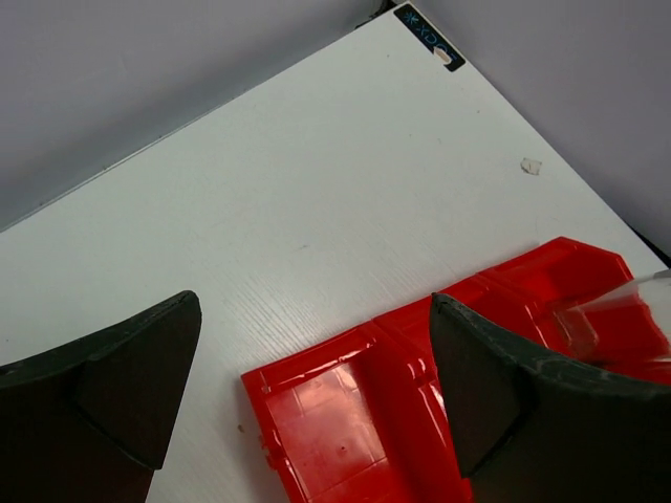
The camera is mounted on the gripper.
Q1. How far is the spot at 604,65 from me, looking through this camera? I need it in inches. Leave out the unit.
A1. 17.2

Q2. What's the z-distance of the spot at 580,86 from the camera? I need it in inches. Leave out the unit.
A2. 18.3

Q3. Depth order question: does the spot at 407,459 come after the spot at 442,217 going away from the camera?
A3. No

